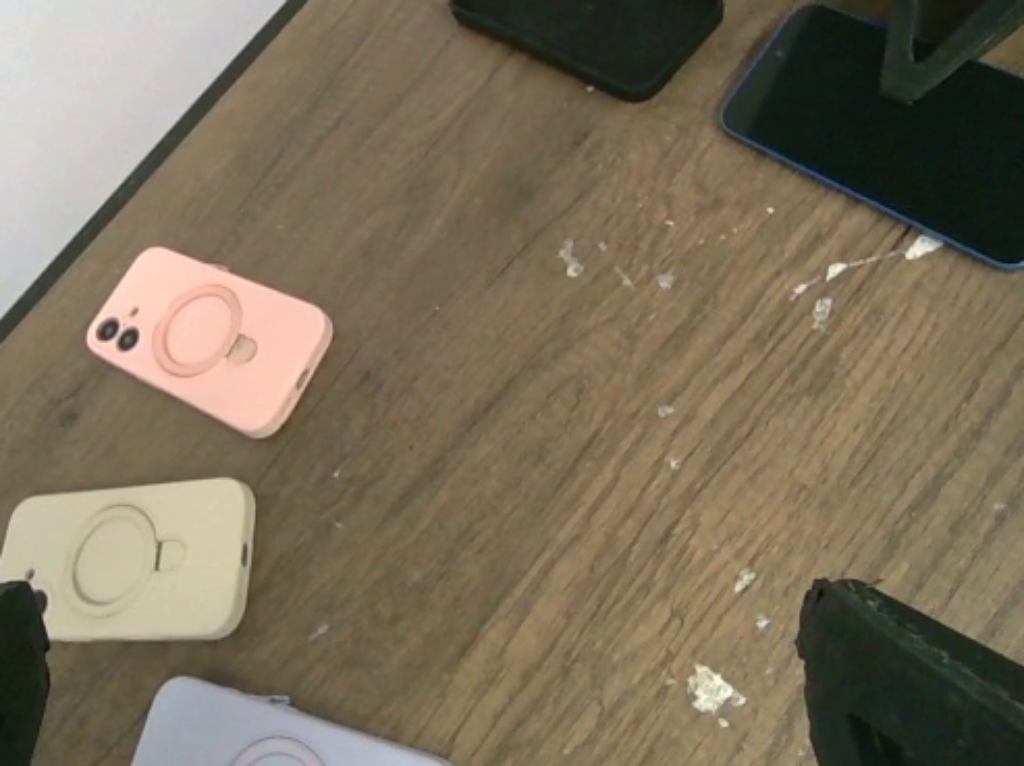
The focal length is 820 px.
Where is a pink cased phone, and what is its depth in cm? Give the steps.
Pixel: (223, 341)
Edge pixels: (178, 397), (239, 276)
Apparent size = sqrt((239 - 178)**2 + (397 - 276)**2) = 136 px
True size ~ 7.5 cm
Distance = focal length * true size / apparent size = 820 * 7.5 / 136 = 45.2 cm
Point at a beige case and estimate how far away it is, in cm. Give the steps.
Pixel: (144, 563)
Edge pixels: (125, 488), (125, 638)
Apparent size = 638 - 488 = 150 px
True size ~ 7.5 cm
Distance = focal length * true size / apparent size = 820 * 7.5 / 150 = 41.0 cm
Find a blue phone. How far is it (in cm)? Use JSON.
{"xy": [966, 162], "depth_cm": 34.0}
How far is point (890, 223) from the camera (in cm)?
34.8
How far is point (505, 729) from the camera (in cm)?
32.1
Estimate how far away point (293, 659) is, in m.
0.36
